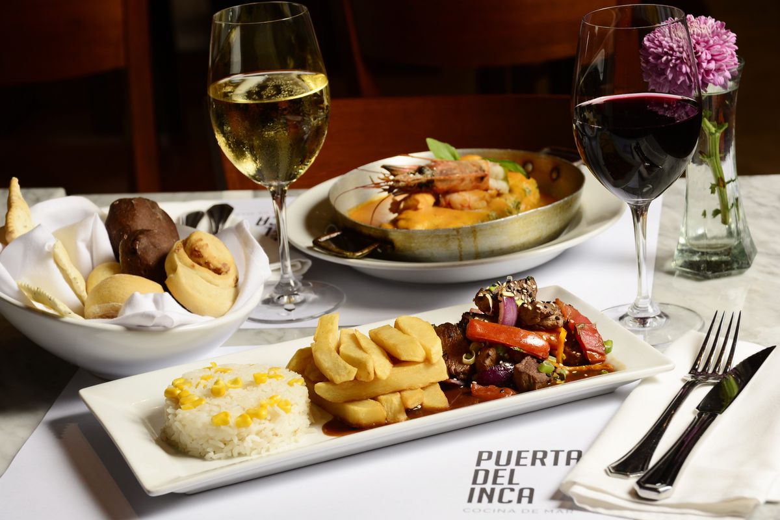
In the real world, how long is the rectangular white platter (cm)?

About 33 cm.

What would the french fries @ column 373, row 370 measure tip to tip (cm)?

About 9 cm.

What's the depth of the copper pan in this frame (cm)?

About 100 cm.

wondering how long the glass vase is
Measure in cm.

About 16 cm.

What's the depth of the shrimp dish in this frame (cm)?

About 110 cm.

